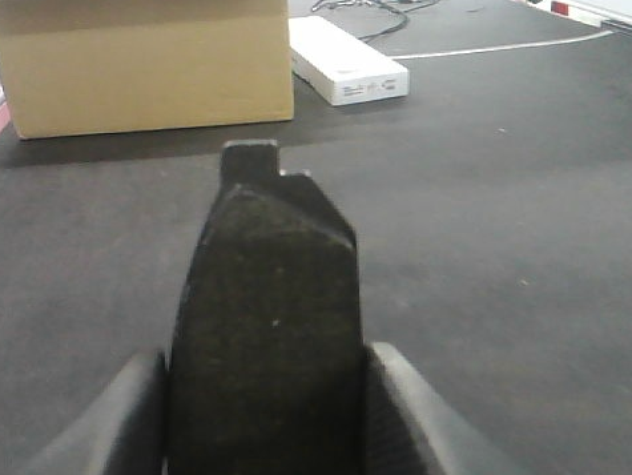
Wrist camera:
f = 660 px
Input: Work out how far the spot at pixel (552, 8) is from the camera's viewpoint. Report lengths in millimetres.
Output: 1813
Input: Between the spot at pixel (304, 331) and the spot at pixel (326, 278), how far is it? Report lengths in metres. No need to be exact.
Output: 0.01
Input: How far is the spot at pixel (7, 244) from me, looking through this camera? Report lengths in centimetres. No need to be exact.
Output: 74
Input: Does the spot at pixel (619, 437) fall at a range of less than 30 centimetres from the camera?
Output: No.
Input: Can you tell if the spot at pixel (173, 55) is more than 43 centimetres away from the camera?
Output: Yes.
